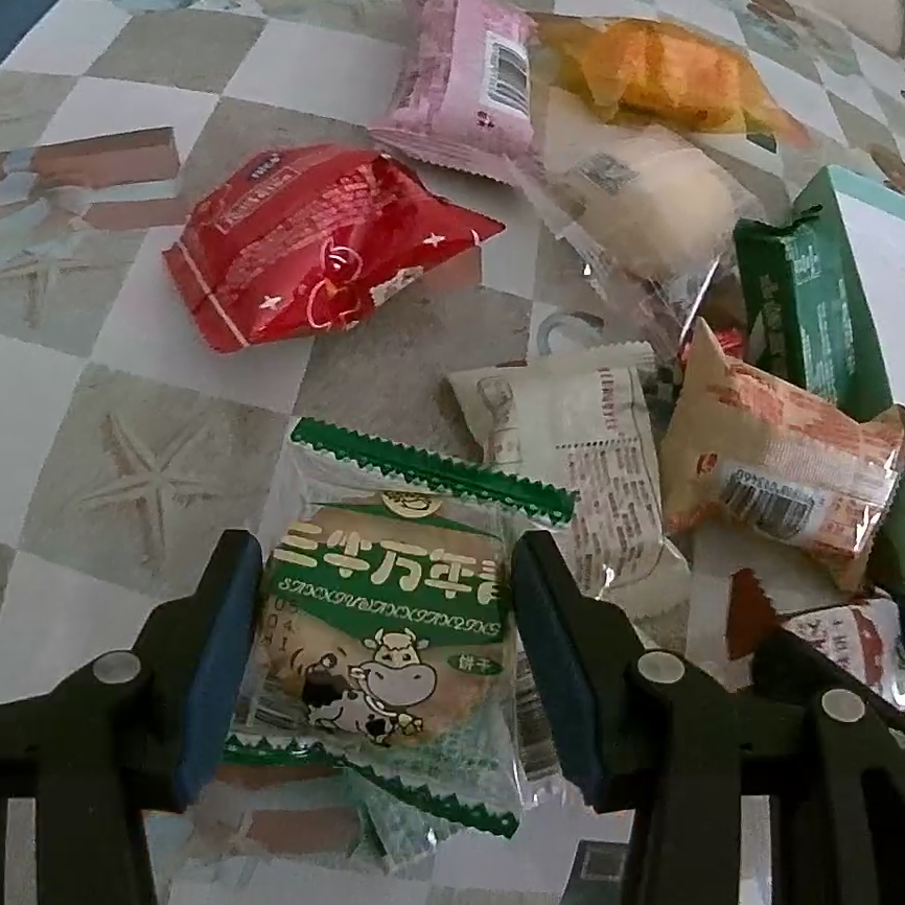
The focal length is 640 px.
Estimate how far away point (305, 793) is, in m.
0.140
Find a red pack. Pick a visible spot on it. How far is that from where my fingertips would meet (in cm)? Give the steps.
Where the fingertips would meet: pixel (380, 551), depth ≈ 13.1 cm
Red pack: pixel (310, 237), depth ≈ 16.3 cm
Forward = object depth − fingertip depth = 16.3 − 13.1 = 3.2 cm
Right of the fingertips ≈ -1.8 cm
Down from the fingertips ≈ -7.3 cm
Straight-line distance = √(forward² + right² + down²) = √(3.2² + (-1.8)² + (-7.3)²) = 8.2 cm
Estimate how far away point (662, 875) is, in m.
0.042
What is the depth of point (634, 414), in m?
0.177
